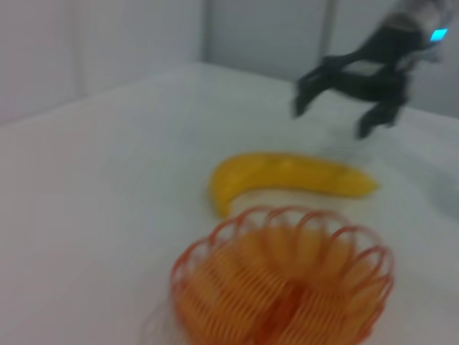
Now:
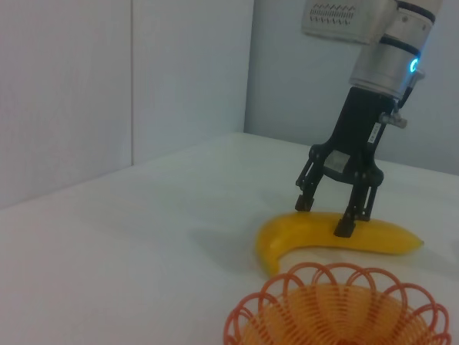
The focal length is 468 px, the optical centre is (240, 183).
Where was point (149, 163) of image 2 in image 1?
[103, 99]
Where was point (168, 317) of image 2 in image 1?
[118, 259]
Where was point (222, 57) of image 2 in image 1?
out of view
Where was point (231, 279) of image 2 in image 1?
[185, 221]
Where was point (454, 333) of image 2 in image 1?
[400, 273]
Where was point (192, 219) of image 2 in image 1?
[148, 159]
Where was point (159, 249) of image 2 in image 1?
[111, 190]
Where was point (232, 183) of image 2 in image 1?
[191, 122]
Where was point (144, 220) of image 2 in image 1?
[96, 159]
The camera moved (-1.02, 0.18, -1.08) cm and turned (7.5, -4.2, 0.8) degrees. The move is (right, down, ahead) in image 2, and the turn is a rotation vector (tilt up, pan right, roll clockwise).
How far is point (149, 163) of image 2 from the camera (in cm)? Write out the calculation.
Same point in image 1: (103, 99)
Lens distortion: small
Corrected for the turn = (103, 99) rotated by (-7.5, 4.2, -0.8) degrees = (141, 164)
Shift in x = 141 - 149 = -8 px, too small to triangulate
Estimated depth ≈ 74.3 cm
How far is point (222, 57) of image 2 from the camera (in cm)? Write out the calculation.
Same point in image 1: out of view, so can't triangulate
Estimated depth ≈ 88.5 cm
